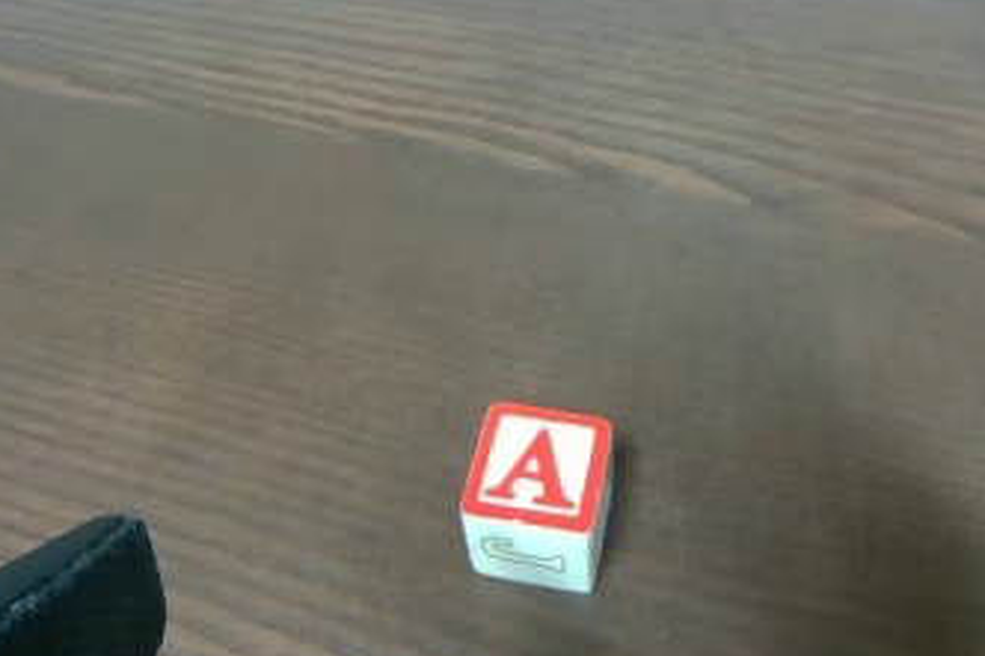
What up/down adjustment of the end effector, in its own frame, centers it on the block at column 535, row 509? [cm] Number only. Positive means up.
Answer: -7.6
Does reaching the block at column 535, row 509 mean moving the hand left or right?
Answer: left
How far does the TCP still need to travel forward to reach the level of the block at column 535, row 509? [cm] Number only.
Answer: 9.3
